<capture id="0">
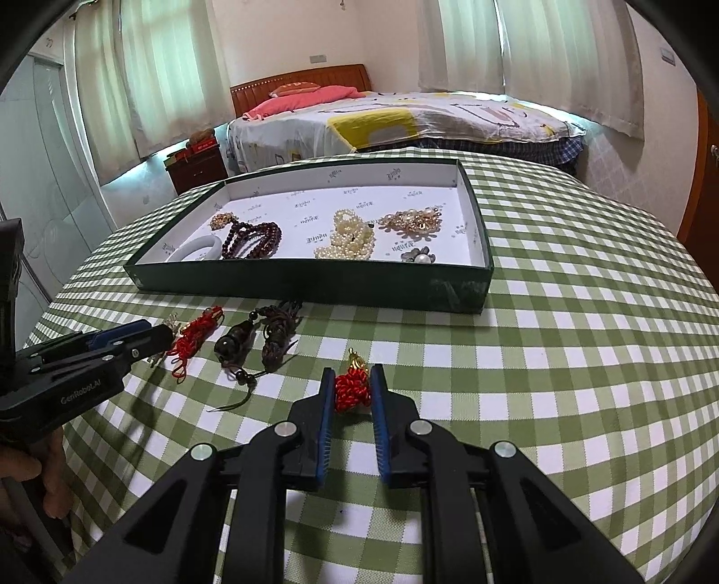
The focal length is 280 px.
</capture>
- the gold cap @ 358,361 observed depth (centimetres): 13.8
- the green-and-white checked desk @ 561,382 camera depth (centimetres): 10.8
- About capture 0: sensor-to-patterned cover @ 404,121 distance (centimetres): 51.6
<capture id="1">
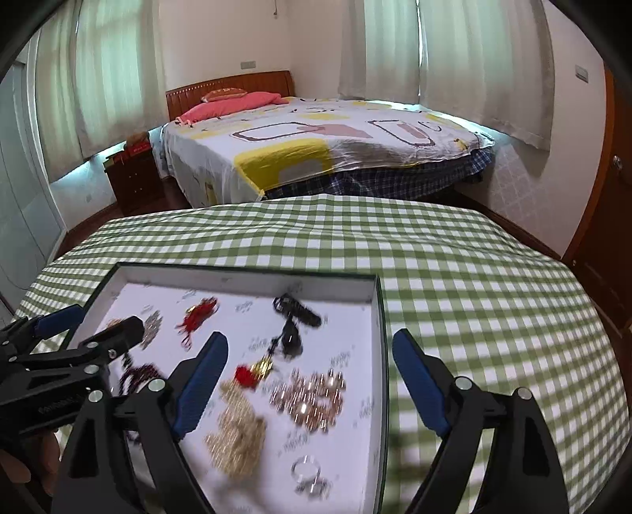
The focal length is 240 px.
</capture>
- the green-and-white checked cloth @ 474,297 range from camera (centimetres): 22.3
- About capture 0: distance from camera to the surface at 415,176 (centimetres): 28.4
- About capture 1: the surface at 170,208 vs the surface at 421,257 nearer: surface at 421,257
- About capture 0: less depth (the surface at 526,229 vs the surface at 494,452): surface at 494,452
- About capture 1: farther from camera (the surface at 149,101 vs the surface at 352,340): surface at 149,101
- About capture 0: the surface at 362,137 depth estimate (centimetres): 50.9
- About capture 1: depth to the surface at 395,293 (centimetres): 23.6
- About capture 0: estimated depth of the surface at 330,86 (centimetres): 170.0
